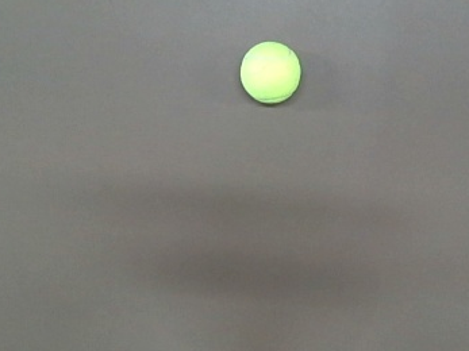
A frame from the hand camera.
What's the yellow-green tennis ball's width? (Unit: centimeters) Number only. 6.4
